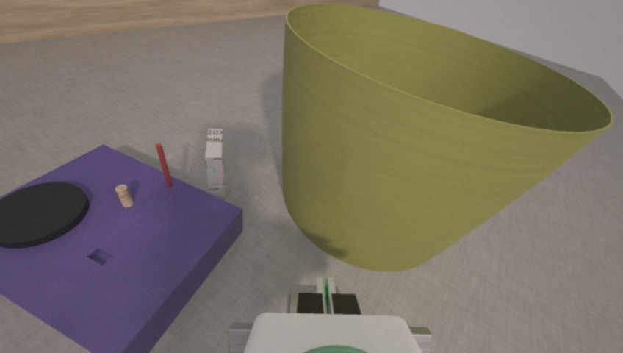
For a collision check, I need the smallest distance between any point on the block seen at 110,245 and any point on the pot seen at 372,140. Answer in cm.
4.6 centimeters

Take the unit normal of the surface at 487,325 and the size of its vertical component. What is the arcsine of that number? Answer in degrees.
90 degrees

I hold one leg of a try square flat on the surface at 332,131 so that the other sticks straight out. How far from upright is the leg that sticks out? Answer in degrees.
86 degrees

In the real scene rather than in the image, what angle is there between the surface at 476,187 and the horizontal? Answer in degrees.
86 degrees

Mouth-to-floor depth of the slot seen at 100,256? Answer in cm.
0.5 centimeters

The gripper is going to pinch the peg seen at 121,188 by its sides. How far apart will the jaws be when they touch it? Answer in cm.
0.7 centimeters

